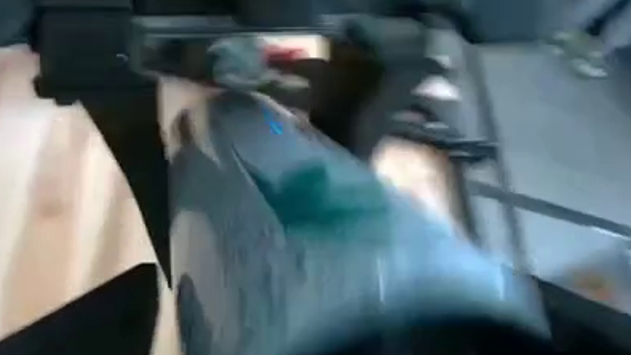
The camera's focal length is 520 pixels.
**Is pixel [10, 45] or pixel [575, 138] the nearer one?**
Pixel [10, 45] is closer to the camera.

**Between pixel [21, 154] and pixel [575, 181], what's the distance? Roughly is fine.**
Around 245 centimeters.

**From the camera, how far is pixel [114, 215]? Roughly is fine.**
46 centimeters.

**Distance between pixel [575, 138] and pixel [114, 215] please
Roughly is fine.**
About 261 centimeters.

